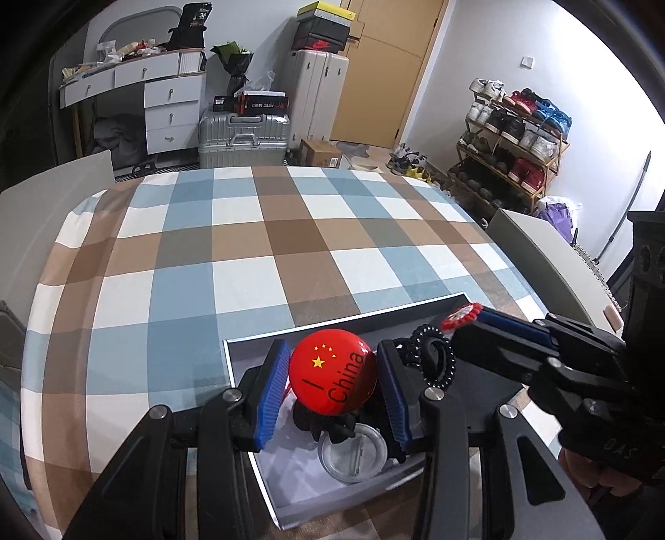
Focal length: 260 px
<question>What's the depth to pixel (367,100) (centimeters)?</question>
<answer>175.7 cm</answer>
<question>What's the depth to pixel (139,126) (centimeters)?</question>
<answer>103.4 cm</answer>
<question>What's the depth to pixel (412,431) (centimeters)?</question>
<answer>6.4 cm</answer>
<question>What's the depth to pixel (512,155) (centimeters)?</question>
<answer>109.9 cm</answer>
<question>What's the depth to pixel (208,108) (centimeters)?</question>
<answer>104.3 cm</answer>
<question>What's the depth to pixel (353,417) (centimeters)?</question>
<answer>12.9 cm</answer>
